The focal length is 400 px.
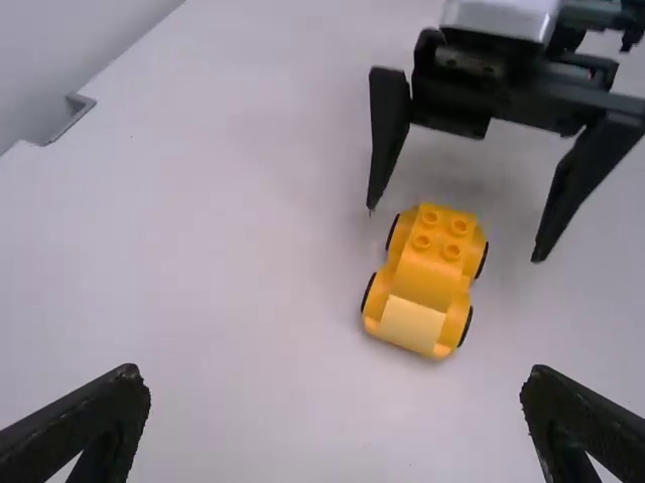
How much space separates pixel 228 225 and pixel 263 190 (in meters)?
0.040

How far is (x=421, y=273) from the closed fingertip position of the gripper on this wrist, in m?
0.119

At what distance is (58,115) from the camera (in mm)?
386

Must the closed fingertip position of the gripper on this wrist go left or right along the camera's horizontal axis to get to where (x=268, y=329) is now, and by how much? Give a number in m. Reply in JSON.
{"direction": "left", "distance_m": 0.039}

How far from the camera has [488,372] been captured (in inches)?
8.96

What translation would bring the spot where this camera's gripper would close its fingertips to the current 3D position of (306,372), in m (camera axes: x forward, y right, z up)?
(0.135, -0.015, -0.040)

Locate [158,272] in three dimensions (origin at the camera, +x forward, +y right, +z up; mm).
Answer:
(268, -118, -19)

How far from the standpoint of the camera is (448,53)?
208mm

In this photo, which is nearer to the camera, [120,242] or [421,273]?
[421,273]

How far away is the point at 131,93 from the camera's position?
1.223ft

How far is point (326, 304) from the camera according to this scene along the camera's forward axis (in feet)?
0.829

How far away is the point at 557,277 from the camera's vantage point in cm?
25.9

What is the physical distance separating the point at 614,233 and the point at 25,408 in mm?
392

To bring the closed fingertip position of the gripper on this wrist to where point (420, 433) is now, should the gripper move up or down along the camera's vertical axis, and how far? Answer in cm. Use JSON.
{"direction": "down", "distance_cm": 6.7}

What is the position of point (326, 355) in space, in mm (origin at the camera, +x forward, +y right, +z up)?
(235, -3, -66)

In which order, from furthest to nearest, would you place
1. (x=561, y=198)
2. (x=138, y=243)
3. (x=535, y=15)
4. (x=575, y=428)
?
(x=138, y=243) > (x=561, y=198) > (x=535, y=15) > (x=575, y=428)

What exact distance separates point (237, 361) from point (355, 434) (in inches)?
3.13

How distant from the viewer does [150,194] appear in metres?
0.305

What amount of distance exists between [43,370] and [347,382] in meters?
0.182

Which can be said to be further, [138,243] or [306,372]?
[138,243]

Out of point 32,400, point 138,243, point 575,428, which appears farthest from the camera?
point 138,243

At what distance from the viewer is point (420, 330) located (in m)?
0.209

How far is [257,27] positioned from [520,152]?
30.5cm

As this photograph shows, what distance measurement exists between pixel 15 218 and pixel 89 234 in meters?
0.065

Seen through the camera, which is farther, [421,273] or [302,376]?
[302,376]

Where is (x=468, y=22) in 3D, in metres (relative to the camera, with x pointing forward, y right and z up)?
(0.169, 0.060, 0.097)

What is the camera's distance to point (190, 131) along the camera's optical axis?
34.1cm
